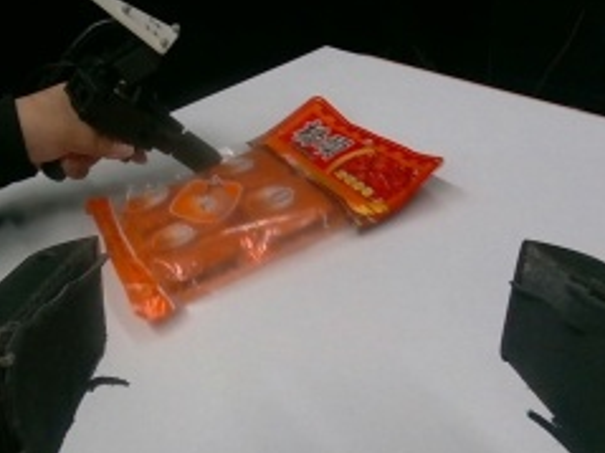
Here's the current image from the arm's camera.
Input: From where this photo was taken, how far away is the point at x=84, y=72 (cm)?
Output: about 40.8 centimetres
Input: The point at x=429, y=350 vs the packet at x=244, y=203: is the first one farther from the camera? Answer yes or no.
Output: no
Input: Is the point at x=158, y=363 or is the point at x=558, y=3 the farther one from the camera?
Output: the point at x=558, y=3
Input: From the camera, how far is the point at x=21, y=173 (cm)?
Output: about 43.5 centimetres
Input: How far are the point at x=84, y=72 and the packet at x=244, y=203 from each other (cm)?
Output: about 15.7 centimetres
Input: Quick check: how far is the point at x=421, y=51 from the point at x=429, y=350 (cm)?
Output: about 151.5 centimetres
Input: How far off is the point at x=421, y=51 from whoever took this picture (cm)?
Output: about 168.8 centimetres
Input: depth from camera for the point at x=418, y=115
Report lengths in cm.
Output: about 55.5 centimetres
